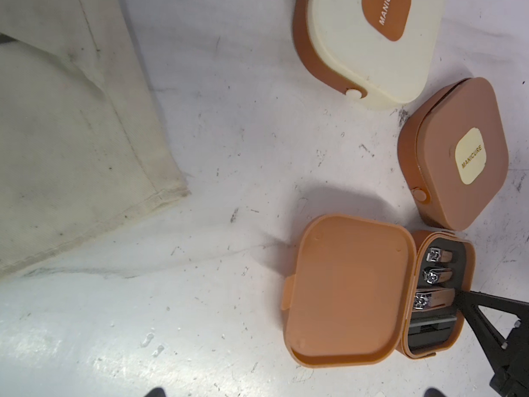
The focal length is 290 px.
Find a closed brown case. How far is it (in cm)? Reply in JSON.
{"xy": [455, 153], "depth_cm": 24.8}
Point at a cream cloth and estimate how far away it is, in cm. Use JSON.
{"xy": [4, 143], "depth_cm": 13.3}
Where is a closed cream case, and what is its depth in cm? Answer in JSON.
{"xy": [366, 45], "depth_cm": 19.0}
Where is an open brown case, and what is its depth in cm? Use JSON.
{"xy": [347, 290], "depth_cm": 23.0}
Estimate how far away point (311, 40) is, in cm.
18.0
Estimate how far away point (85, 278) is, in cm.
15.8
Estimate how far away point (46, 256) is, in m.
0.143
